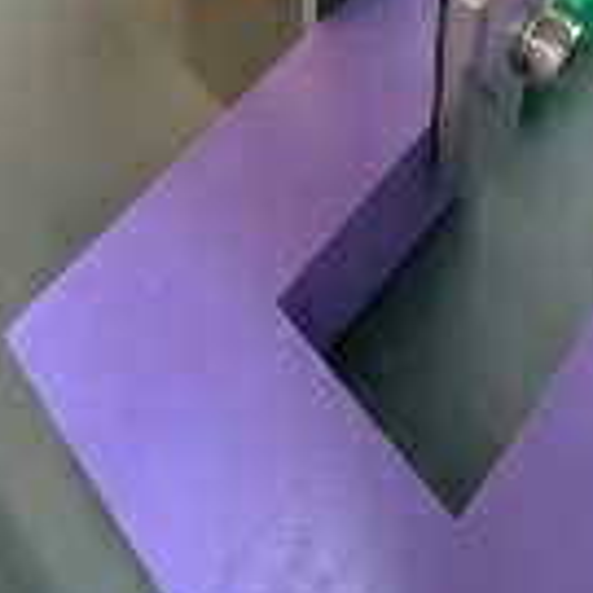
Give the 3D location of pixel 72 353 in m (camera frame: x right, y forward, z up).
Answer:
(-0.041, 0.131, -0.008)

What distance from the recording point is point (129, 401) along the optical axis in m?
0.13

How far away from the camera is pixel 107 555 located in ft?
0.46

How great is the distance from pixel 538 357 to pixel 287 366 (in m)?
0.06

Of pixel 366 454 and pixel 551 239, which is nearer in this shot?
pixel 366 454

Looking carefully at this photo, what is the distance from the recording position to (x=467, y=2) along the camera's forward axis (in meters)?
0.12

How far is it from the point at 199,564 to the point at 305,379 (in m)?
0.03

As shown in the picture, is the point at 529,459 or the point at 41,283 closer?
the point at 529,459

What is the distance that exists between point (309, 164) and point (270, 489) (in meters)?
0.05

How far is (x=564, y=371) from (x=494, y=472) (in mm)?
20

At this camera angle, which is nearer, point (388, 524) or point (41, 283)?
point (388, 524)

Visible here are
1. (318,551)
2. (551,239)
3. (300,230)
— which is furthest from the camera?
(551,239)

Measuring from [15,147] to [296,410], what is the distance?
9.9 cm

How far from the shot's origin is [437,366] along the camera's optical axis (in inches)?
5.89

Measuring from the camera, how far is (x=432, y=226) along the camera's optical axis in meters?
0.16

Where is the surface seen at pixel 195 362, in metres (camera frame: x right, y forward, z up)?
(-0.018, 0.128, -0.009)

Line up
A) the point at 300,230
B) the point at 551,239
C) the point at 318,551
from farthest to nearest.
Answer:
the point at 551,239
the point at 300,230
the point at 318,551

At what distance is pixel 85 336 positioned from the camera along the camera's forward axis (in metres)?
0.13

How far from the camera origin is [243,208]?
14.0cm

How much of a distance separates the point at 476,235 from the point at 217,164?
0.06 metres

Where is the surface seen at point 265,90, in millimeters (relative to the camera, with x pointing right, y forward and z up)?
(-7, 151, 34)

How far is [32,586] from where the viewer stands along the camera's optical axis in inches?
5.49

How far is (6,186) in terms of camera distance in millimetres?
174
